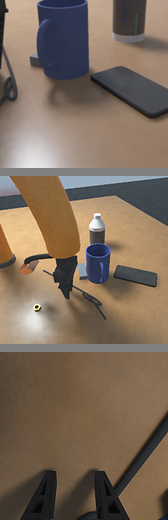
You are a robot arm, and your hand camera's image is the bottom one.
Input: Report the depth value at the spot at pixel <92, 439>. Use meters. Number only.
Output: 0.127
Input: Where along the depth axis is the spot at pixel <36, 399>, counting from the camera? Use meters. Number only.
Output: 0.110
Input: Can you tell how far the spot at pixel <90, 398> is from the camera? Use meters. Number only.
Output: 0.113
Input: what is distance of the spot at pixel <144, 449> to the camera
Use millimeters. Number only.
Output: 130
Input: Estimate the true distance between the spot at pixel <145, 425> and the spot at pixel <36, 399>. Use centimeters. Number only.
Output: 6.6
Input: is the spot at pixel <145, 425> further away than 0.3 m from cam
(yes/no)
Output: No
